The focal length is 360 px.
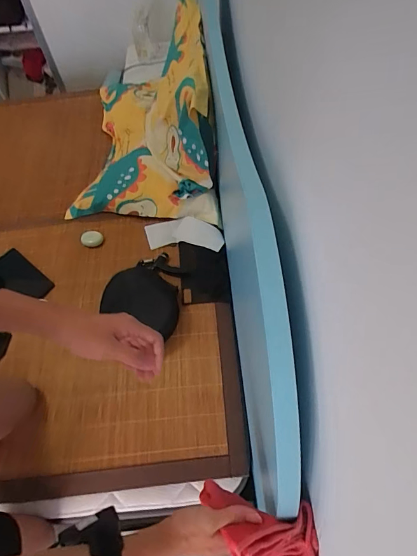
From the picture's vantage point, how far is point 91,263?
1051mm

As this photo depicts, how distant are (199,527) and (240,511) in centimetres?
5.1

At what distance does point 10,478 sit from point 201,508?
0.525 meters

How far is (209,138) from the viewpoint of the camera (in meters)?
1.007

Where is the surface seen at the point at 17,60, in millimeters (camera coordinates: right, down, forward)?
(-1215, -1384, 2288)

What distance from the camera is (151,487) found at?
29.06 inches

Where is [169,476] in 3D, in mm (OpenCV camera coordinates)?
(-80, 409, 747)

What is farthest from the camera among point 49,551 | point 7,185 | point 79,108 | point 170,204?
point 79,108

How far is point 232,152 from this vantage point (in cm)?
97.9

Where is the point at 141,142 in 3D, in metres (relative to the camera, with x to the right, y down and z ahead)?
(-0.235, -0.478, 1.257)

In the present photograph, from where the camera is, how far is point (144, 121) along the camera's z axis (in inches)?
52.16

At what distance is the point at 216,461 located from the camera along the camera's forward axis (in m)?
0.754

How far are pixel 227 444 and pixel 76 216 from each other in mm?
802

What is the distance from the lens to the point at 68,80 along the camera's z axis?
2.116 meters

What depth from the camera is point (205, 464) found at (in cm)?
75.4

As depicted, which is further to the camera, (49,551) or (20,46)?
(20,46)

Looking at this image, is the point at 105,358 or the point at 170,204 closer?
the point at 105,358

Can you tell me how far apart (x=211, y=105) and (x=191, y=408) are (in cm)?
74.4

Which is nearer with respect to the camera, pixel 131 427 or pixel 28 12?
pixel 131 427

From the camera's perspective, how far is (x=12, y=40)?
208.5 cm

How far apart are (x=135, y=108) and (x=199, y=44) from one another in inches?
15.84

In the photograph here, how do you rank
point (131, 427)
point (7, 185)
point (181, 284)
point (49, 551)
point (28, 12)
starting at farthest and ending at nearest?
point (28, 12), point (7, 185), point (181, 284), point (131, 427), point (49, 551)

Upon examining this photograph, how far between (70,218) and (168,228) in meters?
0.319
